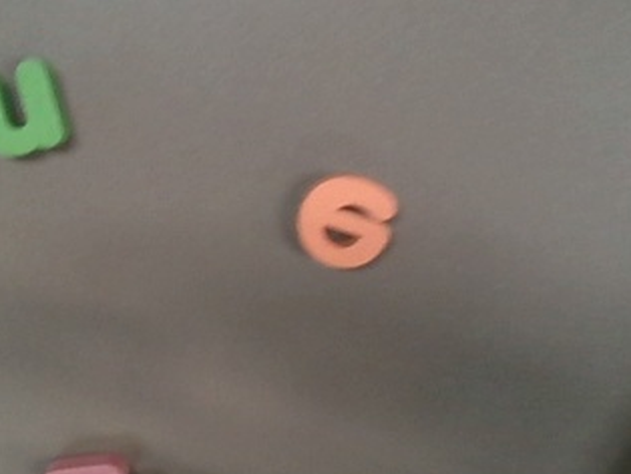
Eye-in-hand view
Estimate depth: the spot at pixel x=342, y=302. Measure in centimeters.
It's 22.8 centimetres away.
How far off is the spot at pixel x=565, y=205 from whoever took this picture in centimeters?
Estimated at 22.6 centimetres.
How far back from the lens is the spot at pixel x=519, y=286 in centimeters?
About 23.0 centimetres from the camera.
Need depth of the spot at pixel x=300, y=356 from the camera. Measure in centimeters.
Looks like 23.1 centimetres.
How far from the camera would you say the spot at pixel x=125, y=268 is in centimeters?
Around 22.3 centimetres.
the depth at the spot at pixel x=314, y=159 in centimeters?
21.9 centimetres, roughly.
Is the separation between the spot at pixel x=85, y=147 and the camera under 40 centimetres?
Yep.
